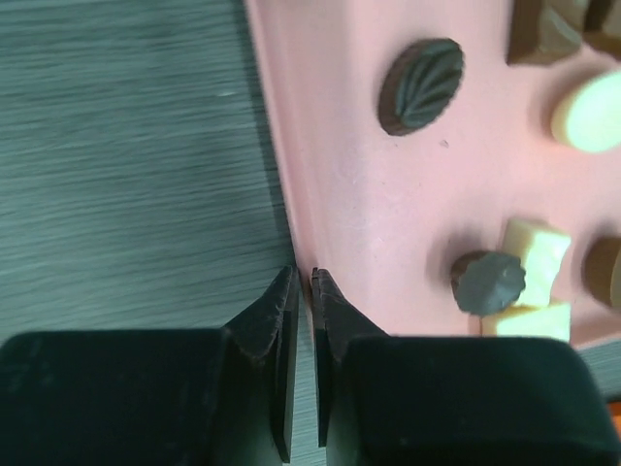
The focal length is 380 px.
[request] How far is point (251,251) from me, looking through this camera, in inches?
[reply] Roughly 6 in
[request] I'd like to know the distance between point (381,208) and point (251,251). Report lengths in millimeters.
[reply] Roughly 55 mm
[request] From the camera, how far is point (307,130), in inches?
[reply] Roughly 6 in
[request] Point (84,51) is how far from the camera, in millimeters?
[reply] Roughly 121 mm
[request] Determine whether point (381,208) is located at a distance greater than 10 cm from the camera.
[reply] Yes
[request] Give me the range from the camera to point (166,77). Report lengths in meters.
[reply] Roughly 0.13 m
